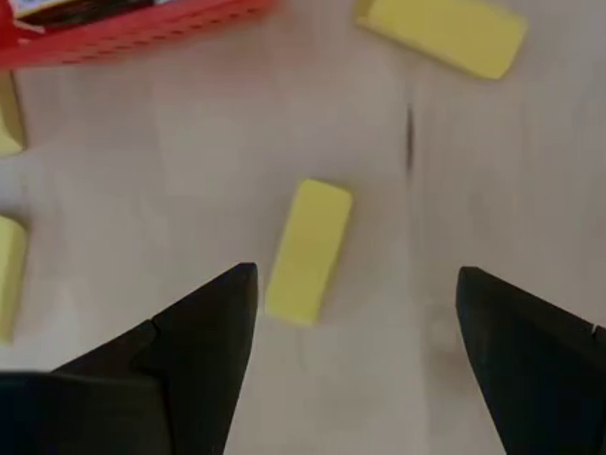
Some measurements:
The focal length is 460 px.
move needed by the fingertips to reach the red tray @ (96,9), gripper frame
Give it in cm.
8.9 to the left, 6.6 up and 8.4 forward
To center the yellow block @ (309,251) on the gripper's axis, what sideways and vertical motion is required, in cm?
1.2 to the left and 2.2 down
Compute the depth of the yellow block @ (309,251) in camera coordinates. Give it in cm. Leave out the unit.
17.7
